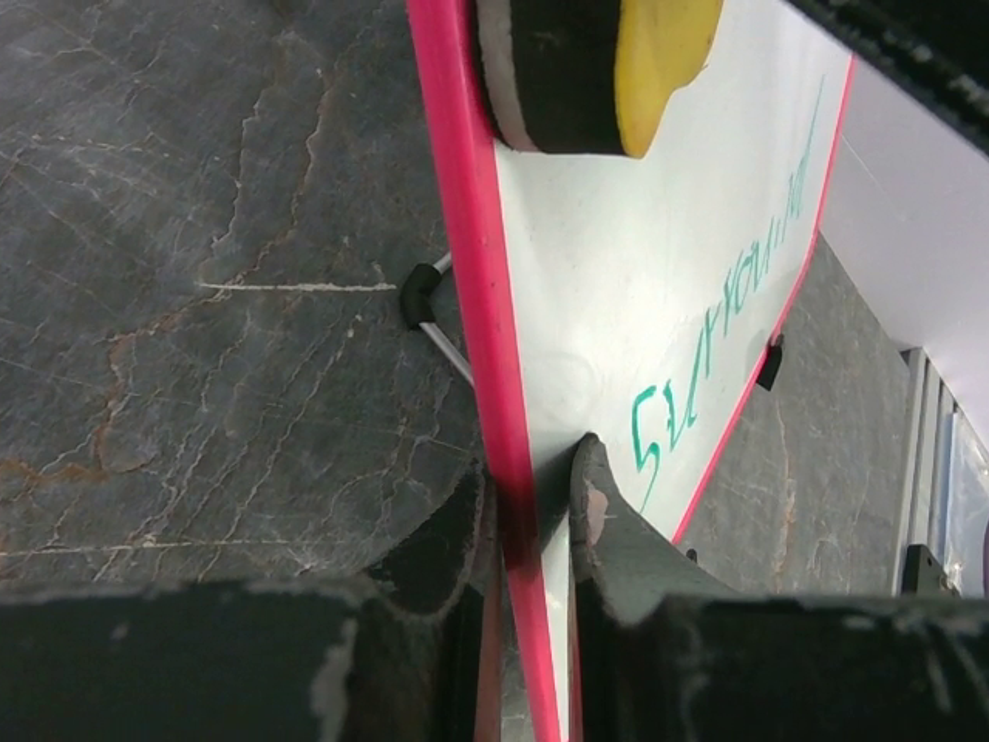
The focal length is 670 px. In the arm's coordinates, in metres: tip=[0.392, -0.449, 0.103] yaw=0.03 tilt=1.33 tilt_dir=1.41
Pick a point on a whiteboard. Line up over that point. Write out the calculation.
Whiteboard: pixel (631, 258)
Spot straight below the gripper: (360, 516)
Error right in the image ≈ 0.000 m
Error up in the image ≈ 0.035 m
Image right, in the arm's axes = (cos(yaw), sin(yaw)) = (cos(0.03), sin(0.03)) = (1.000, 0.030)
Image up, in the arm's axes = (-sin(yaw), cos(yaw)) = (-0.030, 1.000)
Move = error right · image right + error up · image up = 0.000 · (1.000, 0.030) + 0.035 · (-0.030, 1.000) = (-0.001, 0.035) m
Target = tip + move = (0.392, -0.449) + (-0.001, 0.035) = (0.391, -0.414) m
Distance to move = √((-0.001)² + 0.035²) = 0.035 m
Already lined up (within 0.02 m)? 0.035 ≥ 0.02, so no
